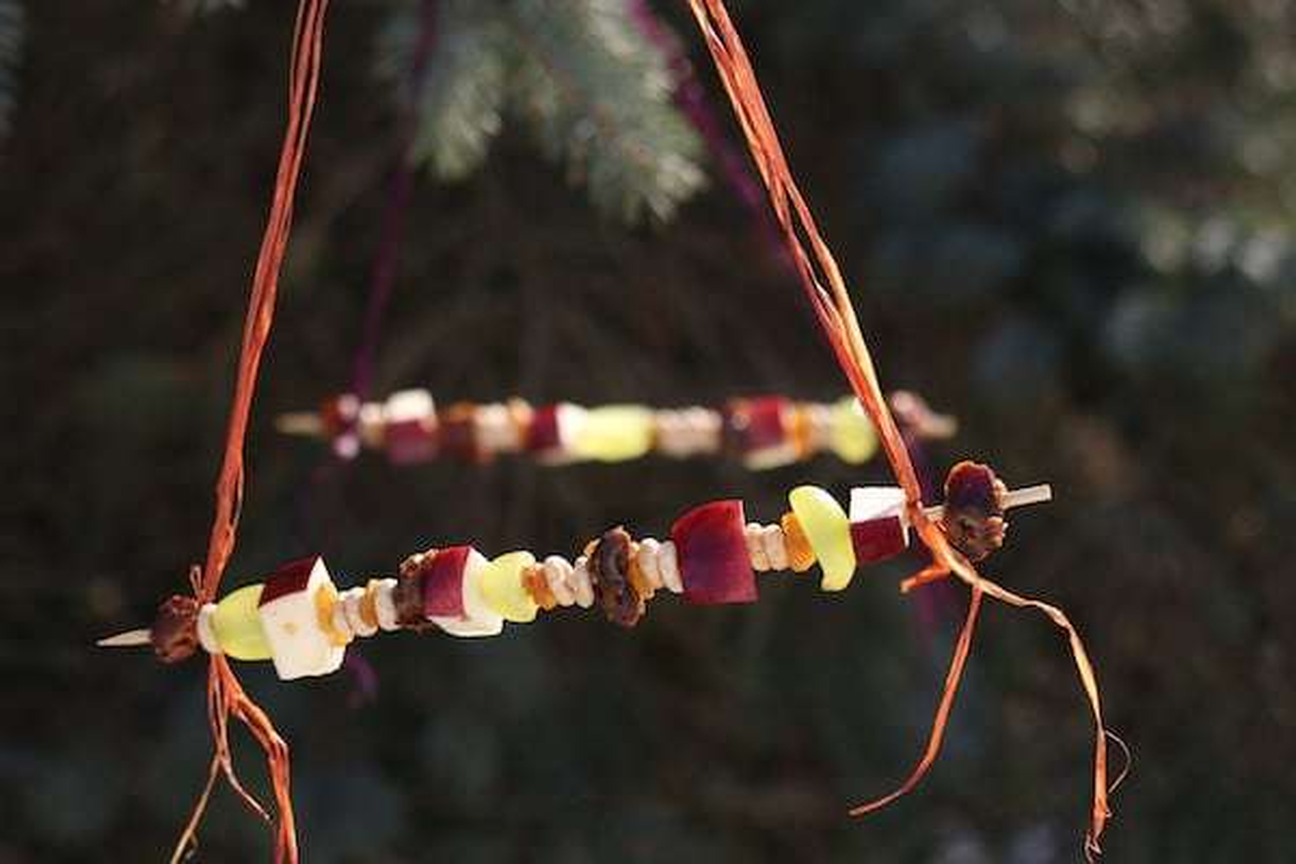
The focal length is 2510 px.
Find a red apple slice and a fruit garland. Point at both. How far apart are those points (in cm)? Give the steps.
Red apple slice: pixel (713, 554), depth ≈ 64.0 cm
Fruit garland: pixel (584, 579), depth ≈ 65.2 cm
Gap in the image plane ≈ 3.4 cm
Depth gap = 65.2 - 64.0 = 1.2 cm
Total distance = √(gap in the image plane² + depth gap²) = √(3.4² + 1.2²) = 3.6 cm
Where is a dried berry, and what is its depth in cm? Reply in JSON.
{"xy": [975, 510], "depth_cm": 61.8}
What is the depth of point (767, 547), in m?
0.65
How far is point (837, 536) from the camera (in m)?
0.64
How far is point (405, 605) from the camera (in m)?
0.66
